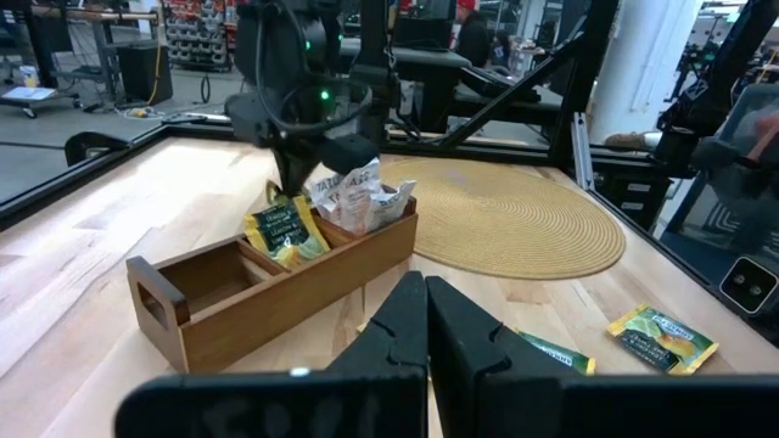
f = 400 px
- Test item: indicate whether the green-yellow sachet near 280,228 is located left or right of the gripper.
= left
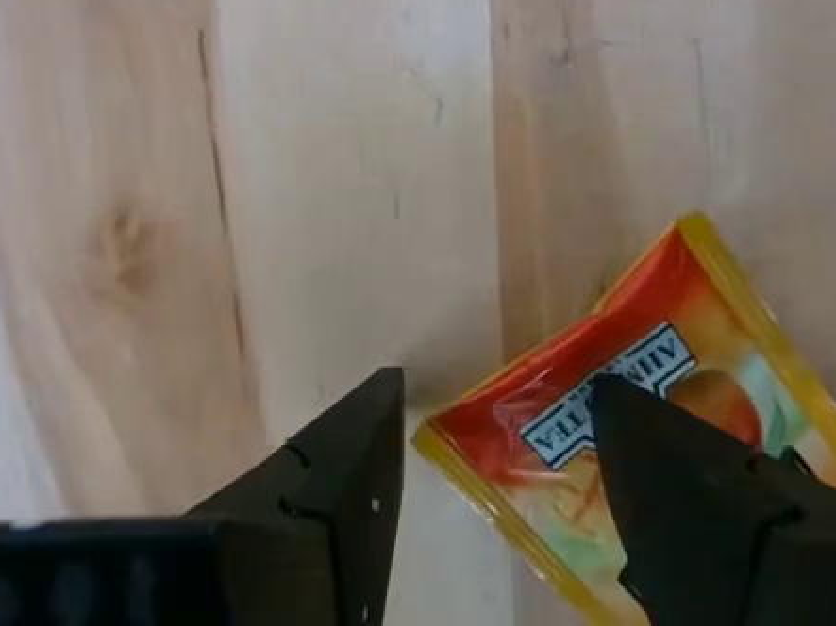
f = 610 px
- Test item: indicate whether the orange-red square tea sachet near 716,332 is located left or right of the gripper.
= right
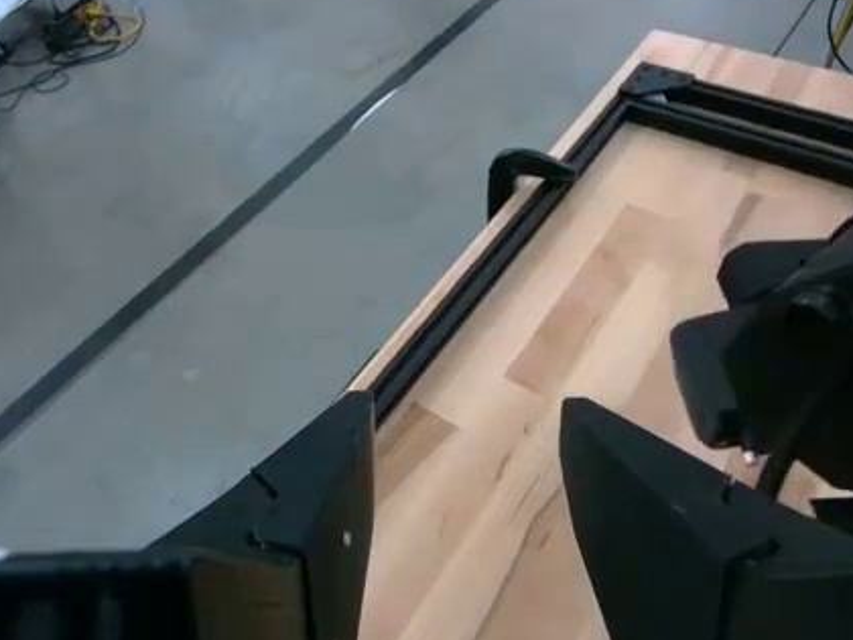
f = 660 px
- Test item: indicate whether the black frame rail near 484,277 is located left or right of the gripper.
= right
